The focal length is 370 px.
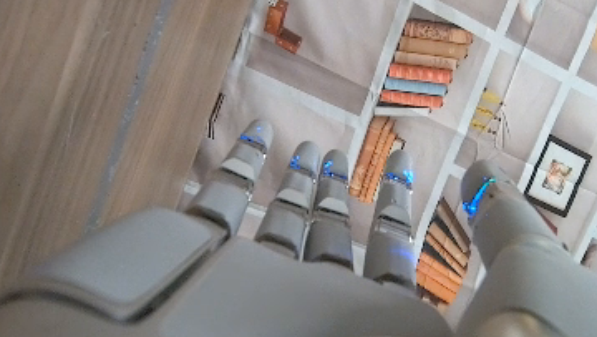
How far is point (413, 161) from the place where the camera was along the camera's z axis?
1.760 ft

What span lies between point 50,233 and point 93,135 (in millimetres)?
60

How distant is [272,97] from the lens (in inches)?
20.56

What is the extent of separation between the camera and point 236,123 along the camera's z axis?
525 mm

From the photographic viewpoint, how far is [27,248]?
0.23 m

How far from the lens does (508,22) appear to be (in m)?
0.51

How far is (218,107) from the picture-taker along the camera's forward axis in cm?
52.1

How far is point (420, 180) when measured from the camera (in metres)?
0.54

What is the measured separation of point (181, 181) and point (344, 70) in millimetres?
257

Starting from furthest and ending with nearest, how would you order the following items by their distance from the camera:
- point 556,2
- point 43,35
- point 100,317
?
point 556,2 > point 43,35 > point 100,317

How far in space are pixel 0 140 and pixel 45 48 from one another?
0.04 metres

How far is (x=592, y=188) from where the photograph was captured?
1.794 feet

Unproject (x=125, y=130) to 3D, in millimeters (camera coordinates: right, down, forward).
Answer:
(-124, -25, 286)

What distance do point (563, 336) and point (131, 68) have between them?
10.79 inches

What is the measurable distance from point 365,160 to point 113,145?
1.126 ft

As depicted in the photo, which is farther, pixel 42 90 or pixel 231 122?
pixel 231 122

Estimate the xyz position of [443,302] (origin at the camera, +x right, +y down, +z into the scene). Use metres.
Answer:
(0.235, 0.200, 0.564)

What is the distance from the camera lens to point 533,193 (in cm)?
54.4

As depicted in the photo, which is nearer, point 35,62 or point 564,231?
point 35,62

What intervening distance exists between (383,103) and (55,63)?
0.41m

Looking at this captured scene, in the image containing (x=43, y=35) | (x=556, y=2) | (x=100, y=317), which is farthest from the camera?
(x=556, y=2)

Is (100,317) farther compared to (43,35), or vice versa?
(43,35)

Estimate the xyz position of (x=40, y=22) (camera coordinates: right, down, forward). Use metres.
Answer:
(-0.109, -0.058, 0.174)
